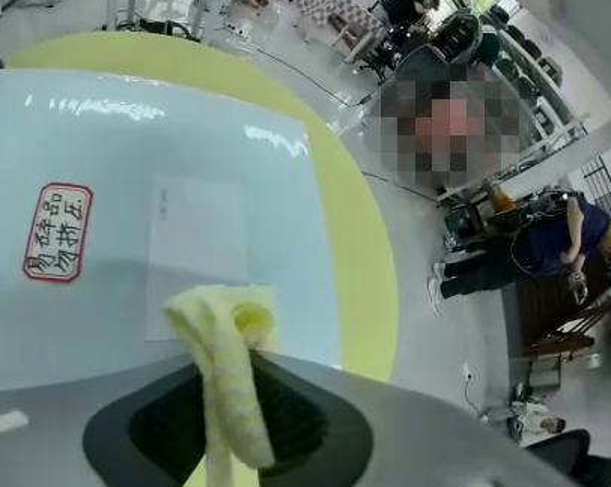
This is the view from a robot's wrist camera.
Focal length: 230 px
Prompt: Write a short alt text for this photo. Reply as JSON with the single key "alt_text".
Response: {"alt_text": "Gripper holding a yellow and white cloth over a pale blue surface with a red-bordered label, with people in the room behind"}

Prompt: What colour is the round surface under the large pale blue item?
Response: Yellow

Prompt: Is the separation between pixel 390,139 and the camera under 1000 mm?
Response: No

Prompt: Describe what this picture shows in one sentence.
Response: A gripper holds a folded yellow and white cloth above a glossy pale blue surface bearing a label with Chinese writing, while a person in dark clothes stands in the cluttered room beyond.

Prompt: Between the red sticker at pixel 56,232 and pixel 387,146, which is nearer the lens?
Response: The red sticker at pixel 56,232

